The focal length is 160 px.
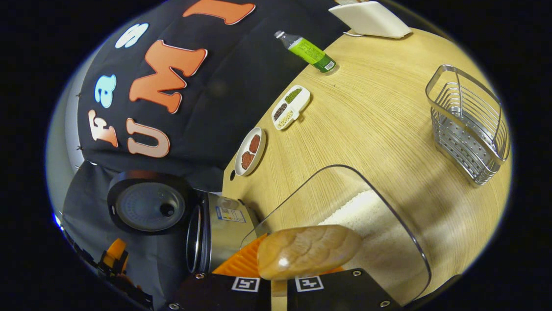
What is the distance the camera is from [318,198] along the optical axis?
26.1cm

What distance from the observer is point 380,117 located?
21.3 cm

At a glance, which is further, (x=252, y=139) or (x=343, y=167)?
(x=252, y=139)

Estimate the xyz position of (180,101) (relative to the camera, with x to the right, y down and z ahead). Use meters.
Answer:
(-0.427, -0.285, 0.573)

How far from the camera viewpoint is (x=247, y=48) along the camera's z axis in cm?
47.5

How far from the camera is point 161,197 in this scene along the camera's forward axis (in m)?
0.279

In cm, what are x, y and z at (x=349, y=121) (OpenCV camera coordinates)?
(14.0, -7.5, 27.2)

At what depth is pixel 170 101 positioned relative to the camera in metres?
0.551

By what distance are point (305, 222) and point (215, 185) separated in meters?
0.932

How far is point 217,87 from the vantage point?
0.577 metres

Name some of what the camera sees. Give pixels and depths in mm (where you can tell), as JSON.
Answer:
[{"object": "rice cooker", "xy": [218, 230], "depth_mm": 228}, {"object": "white toaster", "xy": [370, 18]}, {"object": "wooden spoon", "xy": [309, 251]}, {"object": "wire chopstick holder", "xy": [471, 120]}, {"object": "green bottle", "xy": [309, 51], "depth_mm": 314}]

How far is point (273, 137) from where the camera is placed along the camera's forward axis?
1.686 ft

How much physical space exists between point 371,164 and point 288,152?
0.234m

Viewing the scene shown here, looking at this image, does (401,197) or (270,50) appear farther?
(270,50)

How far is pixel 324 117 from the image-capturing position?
1.113 feet

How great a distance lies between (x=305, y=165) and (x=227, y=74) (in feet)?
1.727

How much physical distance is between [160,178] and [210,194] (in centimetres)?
12.4

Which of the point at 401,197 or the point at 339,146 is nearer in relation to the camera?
the point at 401,197
